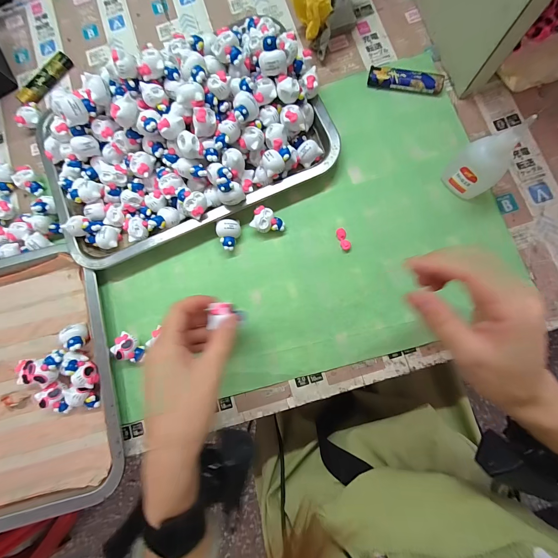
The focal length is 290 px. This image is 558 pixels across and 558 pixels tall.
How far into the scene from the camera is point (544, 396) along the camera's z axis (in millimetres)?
179

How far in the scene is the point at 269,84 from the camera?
0.28 m

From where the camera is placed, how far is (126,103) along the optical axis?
0.879 feet

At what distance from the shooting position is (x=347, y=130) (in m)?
0.32

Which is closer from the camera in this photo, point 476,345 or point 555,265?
point 476,345

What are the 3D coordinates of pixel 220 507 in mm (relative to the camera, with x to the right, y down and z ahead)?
(-51, 198, 248)

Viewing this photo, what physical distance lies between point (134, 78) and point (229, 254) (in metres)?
0.19

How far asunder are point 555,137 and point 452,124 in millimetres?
105

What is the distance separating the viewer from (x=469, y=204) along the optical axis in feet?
0.98

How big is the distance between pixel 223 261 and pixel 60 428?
24.6 centimetres

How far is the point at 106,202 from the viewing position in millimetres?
314

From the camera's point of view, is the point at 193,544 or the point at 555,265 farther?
the point at 555,265

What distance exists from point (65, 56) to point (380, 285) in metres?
0.48

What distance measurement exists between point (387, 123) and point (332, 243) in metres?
0.15

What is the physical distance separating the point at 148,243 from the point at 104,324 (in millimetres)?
99

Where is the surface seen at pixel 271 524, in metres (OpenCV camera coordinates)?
(-0.009, 0.302, 0.351)

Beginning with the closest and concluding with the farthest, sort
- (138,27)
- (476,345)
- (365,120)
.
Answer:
(476,345)
(365,120)
(138,27)

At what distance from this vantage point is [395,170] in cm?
31.0

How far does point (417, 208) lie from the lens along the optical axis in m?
0.30

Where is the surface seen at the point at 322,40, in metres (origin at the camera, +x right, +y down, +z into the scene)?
(0.048, -0.265, 0.317)

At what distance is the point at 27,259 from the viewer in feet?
1.02

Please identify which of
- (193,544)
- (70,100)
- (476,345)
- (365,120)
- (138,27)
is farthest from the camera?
(138,27)

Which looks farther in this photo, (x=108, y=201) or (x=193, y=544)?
(x=108, y=201)
